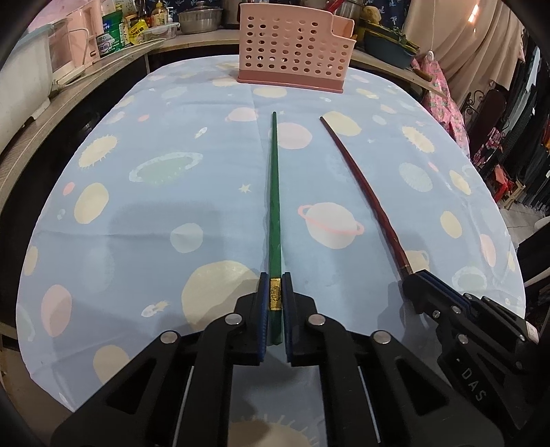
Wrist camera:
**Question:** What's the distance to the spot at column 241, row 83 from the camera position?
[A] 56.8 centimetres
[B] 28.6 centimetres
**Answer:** B

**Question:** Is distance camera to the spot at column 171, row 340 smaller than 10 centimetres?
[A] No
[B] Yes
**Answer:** B

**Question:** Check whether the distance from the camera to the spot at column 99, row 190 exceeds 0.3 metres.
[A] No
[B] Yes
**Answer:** A

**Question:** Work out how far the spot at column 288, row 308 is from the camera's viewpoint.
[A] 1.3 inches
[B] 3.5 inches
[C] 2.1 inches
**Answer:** B

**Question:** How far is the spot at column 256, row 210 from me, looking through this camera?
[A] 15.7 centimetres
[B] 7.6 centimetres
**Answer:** A

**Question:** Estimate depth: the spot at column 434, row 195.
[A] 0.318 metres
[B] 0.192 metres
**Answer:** B

